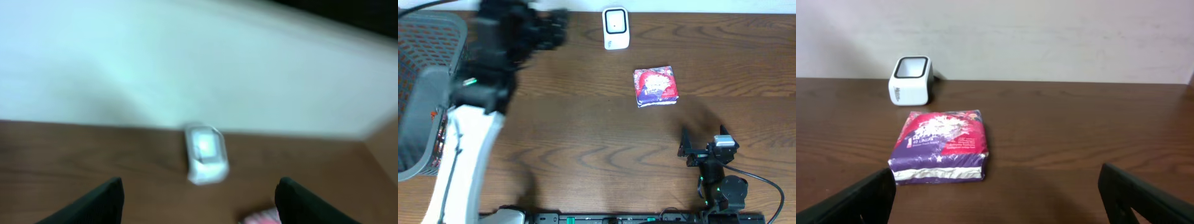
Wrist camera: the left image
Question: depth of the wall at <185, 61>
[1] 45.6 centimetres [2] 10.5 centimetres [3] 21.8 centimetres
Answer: 1

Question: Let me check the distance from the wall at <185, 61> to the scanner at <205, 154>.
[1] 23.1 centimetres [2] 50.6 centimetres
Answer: 1

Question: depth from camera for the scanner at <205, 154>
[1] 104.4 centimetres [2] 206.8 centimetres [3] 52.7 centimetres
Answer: 3

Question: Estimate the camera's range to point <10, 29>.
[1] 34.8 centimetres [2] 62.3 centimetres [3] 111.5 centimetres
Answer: 1

